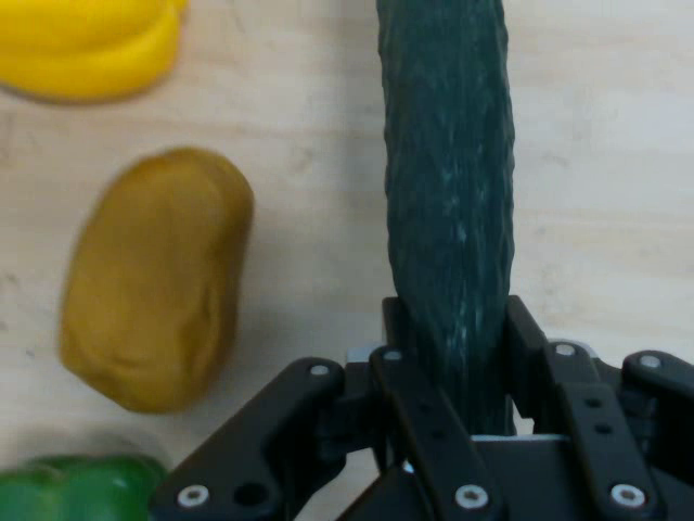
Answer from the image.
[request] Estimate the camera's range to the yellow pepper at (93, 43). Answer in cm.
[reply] around 23.6 cm
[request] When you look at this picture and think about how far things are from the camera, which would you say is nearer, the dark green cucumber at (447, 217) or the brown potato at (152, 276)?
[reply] the dark green cucumber
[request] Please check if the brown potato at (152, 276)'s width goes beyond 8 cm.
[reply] no
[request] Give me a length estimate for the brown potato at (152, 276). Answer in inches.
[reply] around 3.6 in
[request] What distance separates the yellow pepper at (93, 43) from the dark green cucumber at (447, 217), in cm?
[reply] around 14.9 cm
